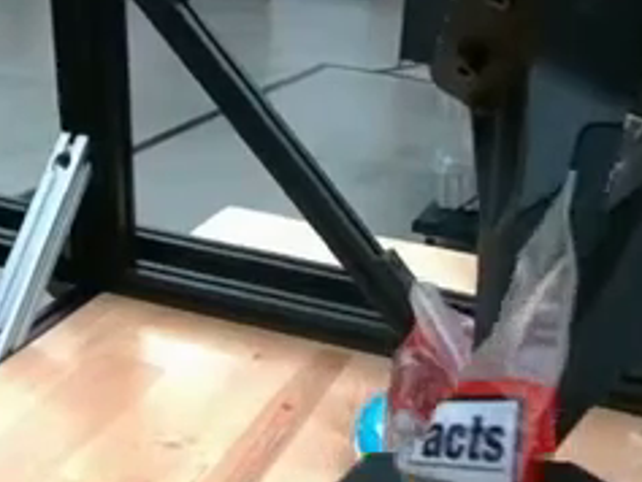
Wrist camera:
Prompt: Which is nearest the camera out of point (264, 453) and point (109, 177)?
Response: It looks like point (264, 453) is nearer.

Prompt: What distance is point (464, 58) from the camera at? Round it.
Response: Approximately 15 centimetres.

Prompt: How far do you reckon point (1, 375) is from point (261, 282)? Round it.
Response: Best guess: 18 centimetres.

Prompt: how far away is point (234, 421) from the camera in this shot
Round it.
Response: About 47 centimetres from the camera.

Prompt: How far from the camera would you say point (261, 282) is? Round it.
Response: Close to 60 centimetres.

